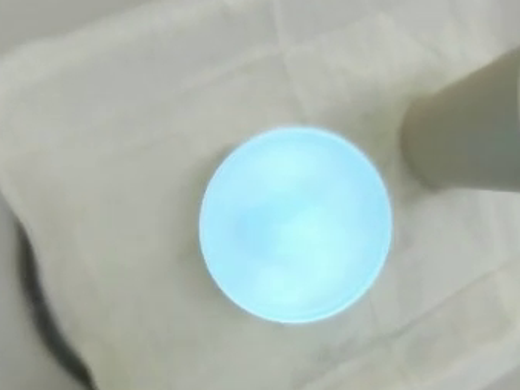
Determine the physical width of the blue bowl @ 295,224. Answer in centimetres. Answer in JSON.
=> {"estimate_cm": 11.6}
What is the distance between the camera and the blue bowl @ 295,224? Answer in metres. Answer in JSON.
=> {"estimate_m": 0.330}
